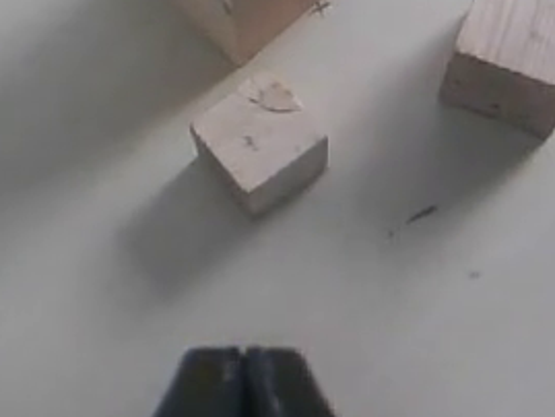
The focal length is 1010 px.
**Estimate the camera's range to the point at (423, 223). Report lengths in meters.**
Approx. 0.421 m.

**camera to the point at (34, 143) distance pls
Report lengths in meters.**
Approx. 0.437 m.

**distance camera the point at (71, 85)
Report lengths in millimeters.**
Approx. 445 mm.

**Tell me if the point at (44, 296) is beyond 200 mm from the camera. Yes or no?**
Yes.

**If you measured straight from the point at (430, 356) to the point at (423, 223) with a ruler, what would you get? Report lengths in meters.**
Approx. 0.054 m.

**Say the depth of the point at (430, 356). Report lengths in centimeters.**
Approx. 40.4 cm.

